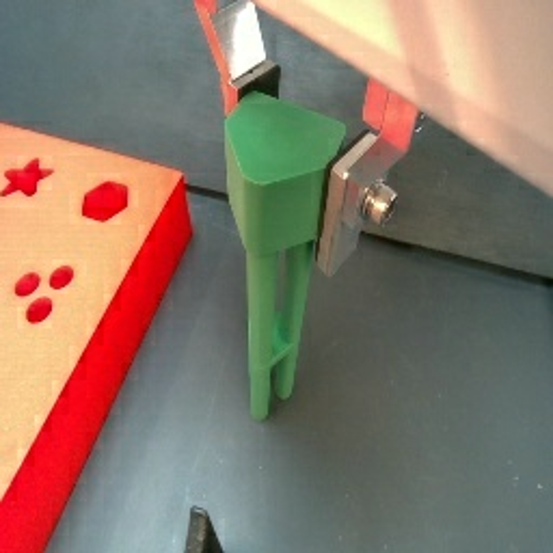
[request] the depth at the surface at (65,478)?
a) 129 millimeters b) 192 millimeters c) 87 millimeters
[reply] b
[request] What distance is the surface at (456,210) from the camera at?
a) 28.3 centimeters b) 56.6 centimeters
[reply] a
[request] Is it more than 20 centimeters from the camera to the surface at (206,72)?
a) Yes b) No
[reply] a
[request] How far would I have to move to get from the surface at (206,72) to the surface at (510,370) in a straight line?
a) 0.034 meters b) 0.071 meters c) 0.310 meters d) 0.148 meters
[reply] c
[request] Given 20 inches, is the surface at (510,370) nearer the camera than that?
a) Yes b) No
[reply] a
